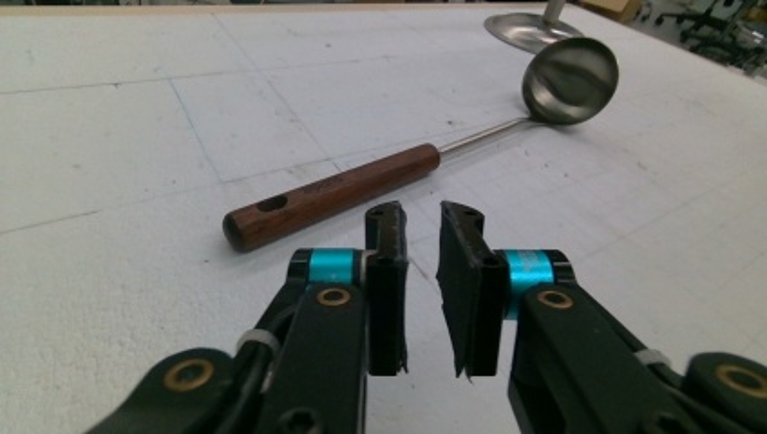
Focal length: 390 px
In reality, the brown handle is 2 cm wide.
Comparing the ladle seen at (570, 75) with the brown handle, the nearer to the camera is the brown handle.
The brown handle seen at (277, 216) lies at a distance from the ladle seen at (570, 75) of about 25 cm.
